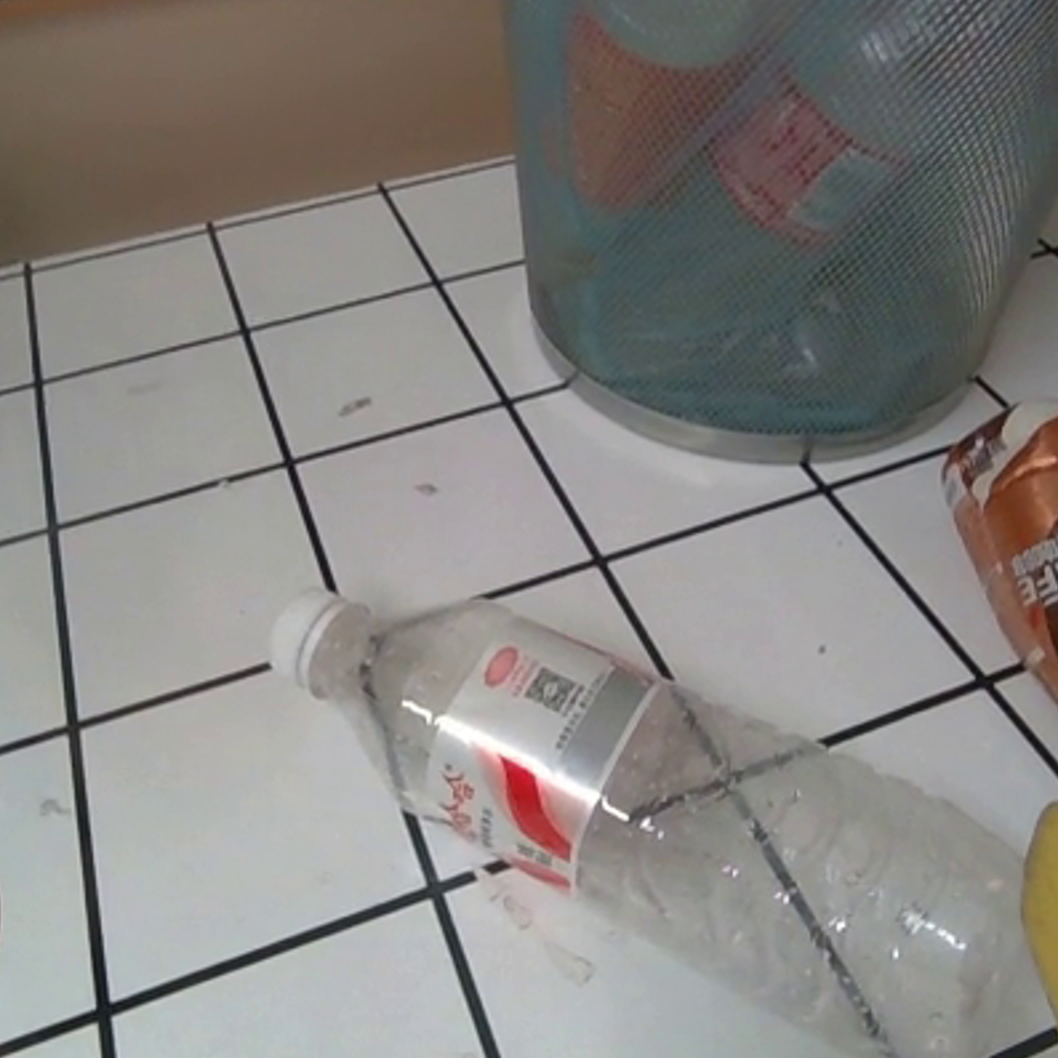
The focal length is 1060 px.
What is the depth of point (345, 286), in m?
0.541
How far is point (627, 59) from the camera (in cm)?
33.4
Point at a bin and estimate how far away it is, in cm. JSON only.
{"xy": [814, 57], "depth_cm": 30.2}
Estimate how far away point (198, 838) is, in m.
0.335
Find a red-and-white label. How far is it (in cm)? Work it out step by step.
Position in the image: (536, 728)
Opposite edges: (487, 847), (572, 643)
Apparent size = √((572 - 487)² + (847 - 643)²) = 221 px
True size ≈ 6.2 cm
Depth = focal length · true size / apparent size = 1060 · 6.2 / 221 = 29.7 cm
